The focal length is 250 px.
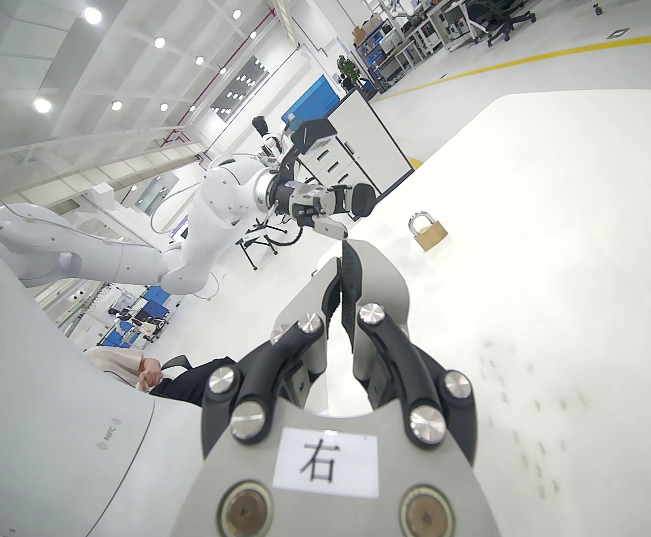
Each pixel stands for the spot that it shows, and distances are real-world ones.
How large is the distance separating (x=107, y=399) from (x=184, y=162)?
625.0 cm

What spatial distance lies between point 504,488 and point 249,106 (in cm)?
667.2

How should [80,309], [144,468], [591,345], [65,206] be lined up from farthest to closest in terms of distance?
[80,309], [65,206], [144,468], [591,345]

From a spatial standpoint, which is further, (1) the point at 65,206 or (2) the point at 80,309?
(2) the point at 80,309

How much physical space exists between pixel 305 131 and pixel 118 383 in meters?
0.452

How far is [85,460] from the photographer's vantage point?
243 millimetres

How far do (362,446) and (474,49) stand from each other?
519.4 cm

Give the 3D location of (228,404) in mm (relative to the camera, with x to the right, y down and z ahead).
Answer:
(-26, 39, 64)

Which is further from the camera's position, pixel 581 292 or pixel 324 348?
pixel 581 292

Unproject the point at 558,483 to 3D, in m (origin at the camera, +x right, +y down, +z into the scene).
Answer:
(0.151, 0.145, 0.140)

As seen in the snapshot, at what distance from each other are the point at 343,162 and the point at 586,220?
2.130 m

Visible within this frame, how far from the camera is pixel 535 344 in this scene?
7.93 inches

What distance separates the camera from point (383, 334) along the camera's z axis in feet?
0.260

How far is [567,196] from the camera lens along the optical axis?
0.260m

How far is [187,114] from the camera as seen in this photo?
5.321 meters

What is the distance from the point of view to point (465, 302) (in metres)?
0.275

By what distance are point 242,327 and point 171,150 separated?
4802 mm

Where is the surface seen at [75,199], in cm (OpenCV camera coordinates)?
(-404.4, -99.4, 360.9)

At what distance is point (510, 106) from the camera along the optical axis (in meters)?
0.459

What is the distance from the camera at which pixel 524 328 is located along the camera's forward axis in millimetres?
215

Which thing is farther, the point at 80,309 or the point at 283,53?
the point at 283,53

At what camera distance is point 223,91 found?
528.0 centimetres

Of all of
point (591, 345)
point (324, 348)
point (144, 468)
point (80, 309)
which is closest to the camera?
point (324, 348)
